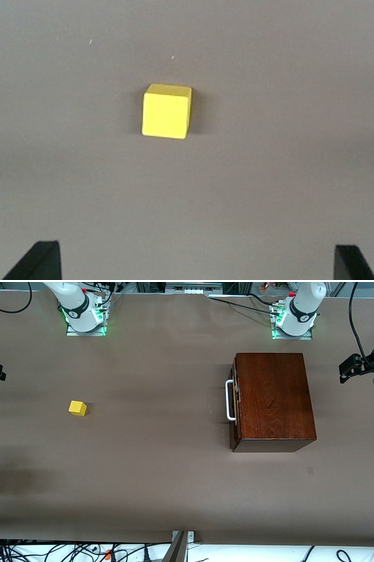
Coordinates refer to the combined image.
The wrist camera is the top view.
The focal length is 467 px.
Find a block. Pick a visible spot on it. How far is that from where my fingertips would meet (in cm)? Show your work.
Where the fingertips would meet: at (202, 256), depth ≈ 16.4 cm
Block: at (165, 111), depth ≈ 52.4 cm
Ahead = object depth - fingertip depth = 52.4 - 16.4 = 36.0 cm
Right of the fingertips ≈ -6.5 cm
Down from the fingertips ≈ -3.3 cm
Distance = sqrt(ahead^2 + right^2 + down^2) = sqrt(36.0^2 + (-6.5)^2 + (-3.3)^2) = 36.7 cm
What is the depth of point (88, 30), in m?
0.549
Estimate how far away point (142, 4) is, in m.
0.542
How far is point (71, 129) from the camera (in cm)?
57.8
